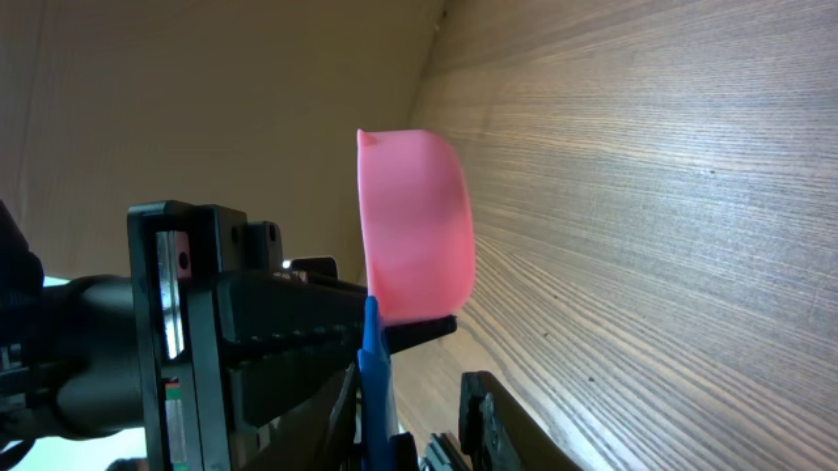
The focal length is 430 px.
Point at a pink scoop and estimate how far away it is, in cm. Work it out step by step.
Location: (417, 228)
Edge pixels: (406, 131), (427, 320)
Size in pixels = √((427 - 406)² + (320 - 131)²) = 190 px
Real size ≈ 6.2 cm
Depth = focal length · real size / size in pixels = 430 · 6.2 / 190 = 14.0 cm
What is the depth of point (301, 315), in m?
0.135
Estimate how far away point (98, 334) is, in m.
0.137
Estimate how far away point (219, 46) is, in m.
0.651
